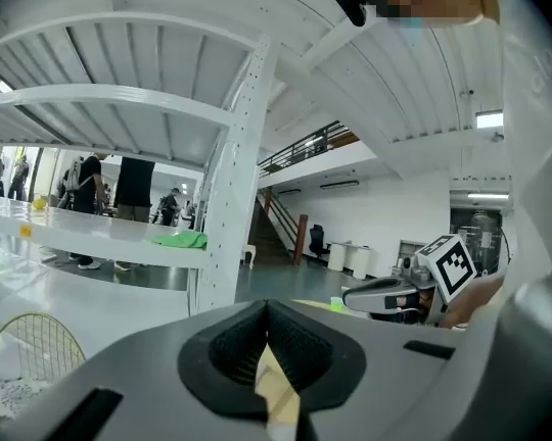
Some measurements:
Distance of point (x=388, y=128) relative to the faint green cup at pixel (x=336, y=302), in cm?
Roughly 273.4 cm in a straight line.
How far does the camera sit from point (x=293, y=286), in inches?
Estimated at 96.5 in.
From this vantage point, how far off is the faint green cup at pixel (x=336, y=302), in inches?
The faint green cup at pixel (x=336, y=302) sits about 30.3 in away.
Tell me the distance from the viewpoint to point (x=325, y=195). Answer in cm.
It's 483.8 cm away.
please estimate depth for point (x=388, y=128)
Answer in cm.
200.2 cm.
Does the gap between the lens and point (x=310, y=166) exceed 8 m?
No
